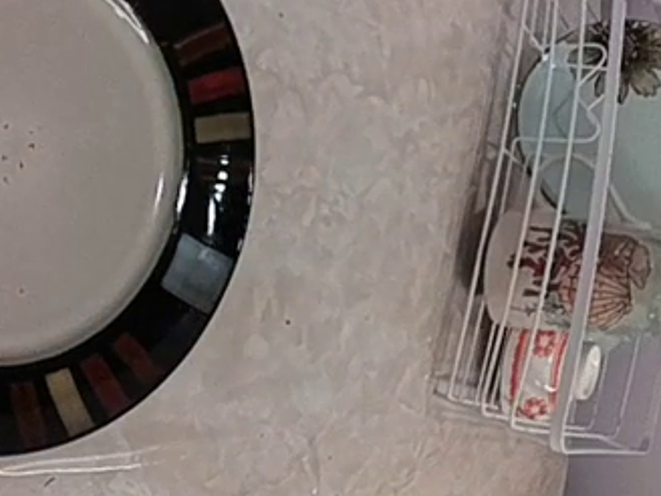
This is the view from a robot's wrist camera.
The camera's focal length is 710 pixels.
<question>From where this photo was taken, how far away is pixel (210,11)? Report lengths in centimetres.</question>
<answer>Approximately 29.4 cm</answer>
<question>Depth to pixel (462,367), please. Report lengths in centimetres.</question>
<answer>Approximately 55.6 cm</answer>
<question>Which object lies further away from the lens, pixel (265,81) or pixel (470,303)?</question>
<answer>Pixel (470,303)</answer>
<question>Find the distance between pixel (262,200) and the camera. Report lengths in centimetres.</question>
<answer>Approximately 37.0 cm</answer>
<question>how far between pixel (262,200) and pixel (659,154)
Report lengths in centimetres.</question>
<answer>Approximately 36.0 cm</answer>
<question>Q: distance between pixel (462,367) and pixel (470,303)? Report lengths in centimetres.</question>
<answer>Approximately 7.2 cm</answer>
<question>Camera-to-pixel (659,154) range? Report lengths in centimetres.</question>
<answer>Approximately 54.7 cm</answer>
